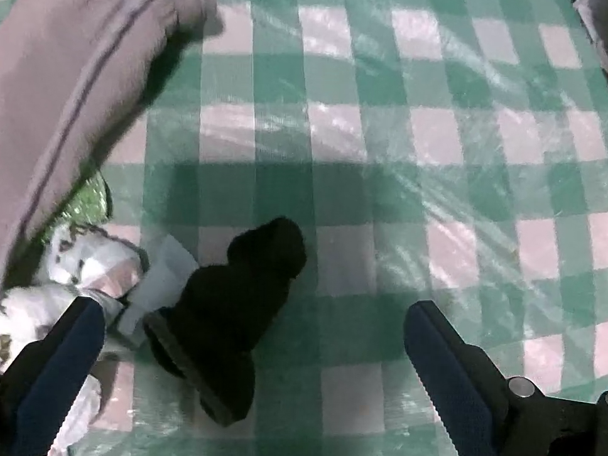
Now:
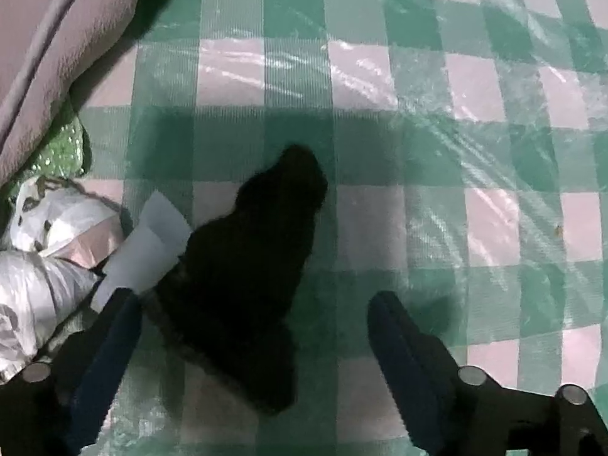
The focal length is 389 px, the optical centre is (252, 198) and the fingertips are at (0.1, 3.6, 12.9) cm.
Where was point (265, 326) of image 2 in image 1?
[259, 342]
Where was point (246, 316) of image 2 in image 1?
[243, 333]
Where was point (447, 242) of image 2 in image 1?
[411, 269]
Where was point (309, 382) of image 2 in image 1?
[297, 387]
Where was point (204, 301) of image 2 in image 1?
[209, 322]
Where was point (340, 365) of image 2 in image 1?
[323, 373]
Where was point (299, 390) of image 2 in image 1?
[290, 394]
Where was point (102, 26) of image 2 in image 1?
[121, 97]
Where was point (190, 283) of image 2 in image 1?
[191, 309]
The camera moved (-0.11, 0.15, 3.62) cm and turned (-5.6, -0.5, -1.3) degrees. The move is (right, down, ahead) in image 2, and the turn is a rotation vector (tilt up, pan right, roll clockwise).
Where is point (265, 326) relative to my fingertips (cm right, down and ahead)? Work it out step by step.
Match in image 1: (259, 342)
Lens distortion: too large to triangulate
Depth: about 13.9 cm
Right of the camera: about 0.5 cm
Down from the camera: about 4.8 cm
Offset = (right, down, depth) - fingertips = (0.5, 4.8, 13.9) - (0.1, 3.6, 12.9) = (0.4, 1.2, 1.0) cm
Between the fingers? maybe
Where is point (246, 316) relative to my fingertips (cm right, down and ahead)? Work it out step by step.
Match in image 1: (243, 333)
Lens distortion: too large to triangulate
Depth: about 13.5 cm
Right of the camera = (x - centre x) * depth / focal length = (246 - 252) * 13.5 / 389 = -0.2 cm
Down from the camera = (y - centre y) * depth / focal length = (316 - 198) * 13.5 / 389 = 4.1 cm
Offset = (right, down, depth) - fingertips = (-0.2, 4.1, 13.5) - (0.1, 3.6, 12.9) = (-0.3, 0.5, 0.6) cm
Between the fingers? yes
